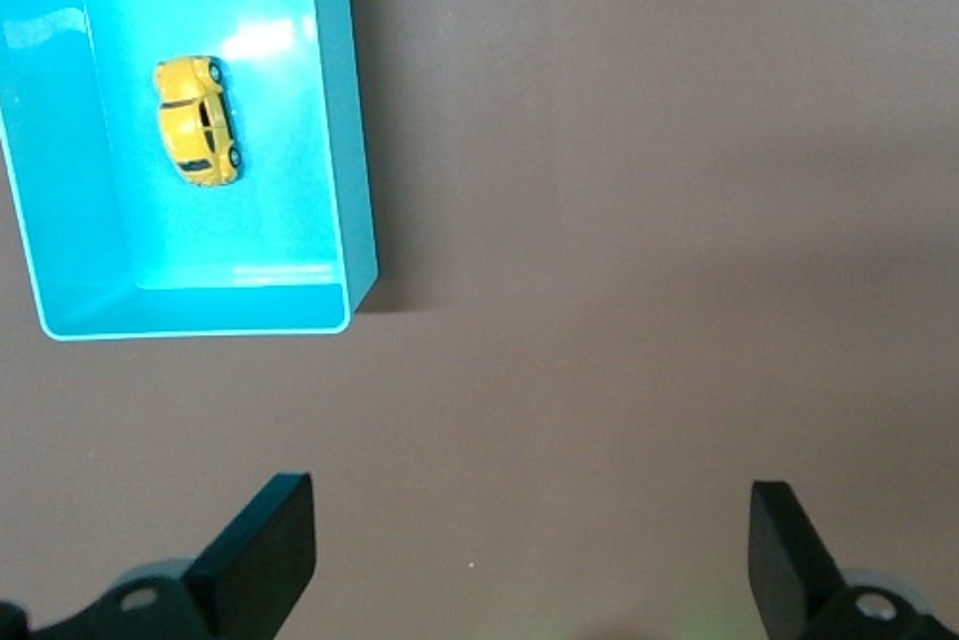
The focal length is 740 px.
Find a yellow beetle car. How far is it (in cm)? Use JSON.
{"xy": [194, 117], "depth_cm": 58.2}
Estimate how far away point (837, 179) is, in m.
0.607
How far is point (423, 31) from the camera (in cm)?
59.5
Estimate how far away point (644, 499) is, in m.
0.678
